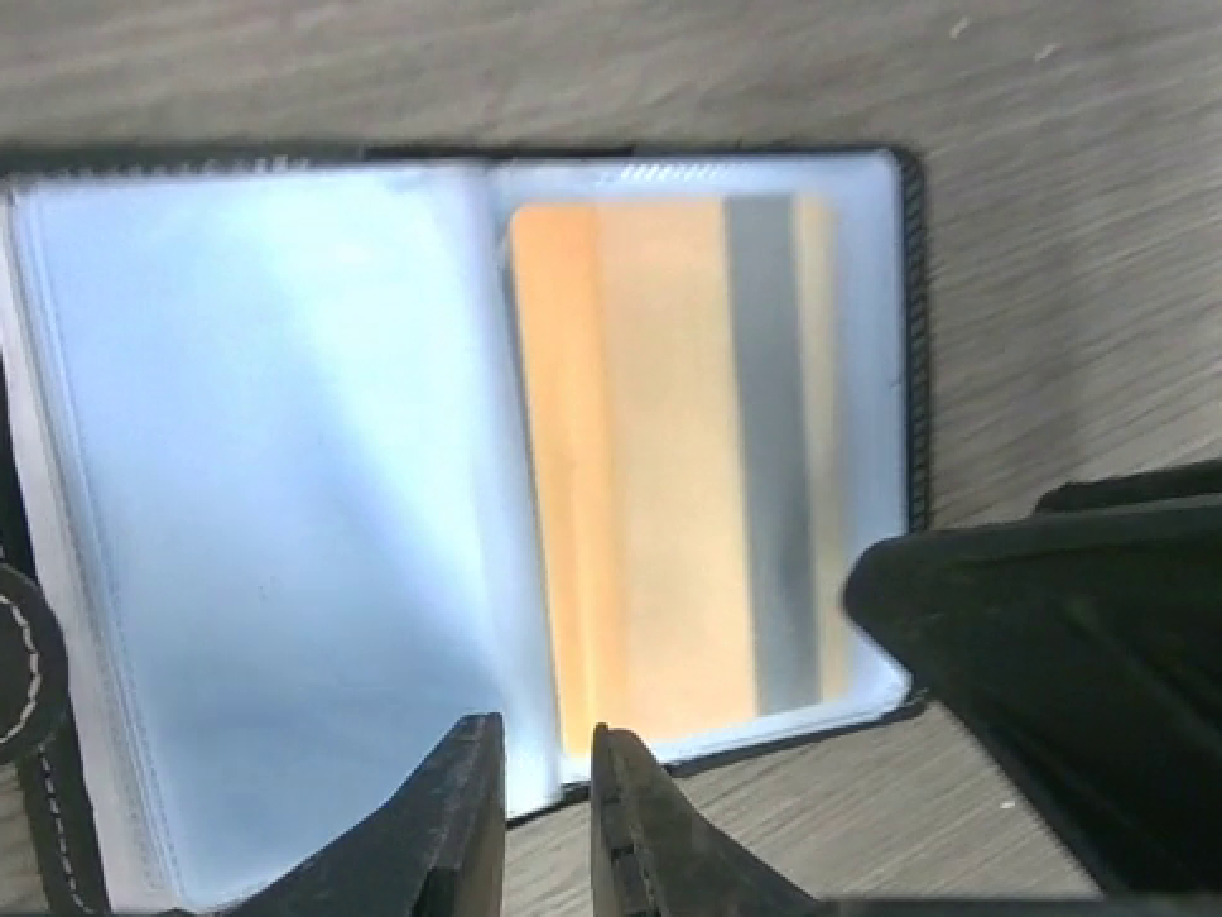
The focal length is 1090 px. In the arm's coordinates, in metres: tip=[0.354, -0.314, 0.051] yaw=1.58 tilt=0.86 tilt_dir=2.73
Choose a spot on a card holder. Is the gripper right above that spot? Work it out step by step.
Card holder: pixel (438, 435)
Where the gripper would land: (482, 715)
Error right in the picture ≈ -0.008 m
Error up in the picture ≈ 0.042 m
Picture right, in the arm's axes = (cos(yaw), sin(yaw)) = (cos(1.58), sin(1.58)) = (-0.009, 1.000)
Picture up, in the arm's axes = (-sin(yaw), cos(yaw)) = (-1.000, -0.009)
Move = error right × picture right + error up × picture up = -0.008 × (-0.009, 1.000) + 0.042 × (-1.000, -0.009) = (-0.042, -0.008) m
Target = tip + move = (0.354, -0.314) + (-0.042, -0.008) = (0.312, -0.322) m
Length of the move = √((-0.042)² + (-0.008)²) = 0.043 m
Lined up (within 0.02 m)? 0.043 ≥ 0.02, so no
